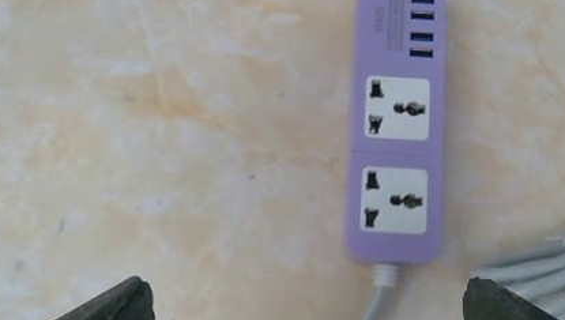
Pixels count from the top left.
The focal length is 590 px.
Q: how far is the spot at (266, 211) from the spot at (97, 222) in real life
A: Looks like 3.8 inches.
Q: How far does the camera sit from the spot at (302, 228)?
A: Depth: 13.0 inches.
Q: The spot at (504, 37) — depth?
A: I'd estimate 13.8 inches.
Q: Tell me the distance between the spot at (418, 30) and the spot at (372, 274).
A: I get 5.3 inches.
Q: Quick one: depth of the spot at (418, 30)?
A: 12.6 inches from the camera.
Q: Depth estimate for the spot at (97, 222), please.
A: 13.4 inches from the camera.
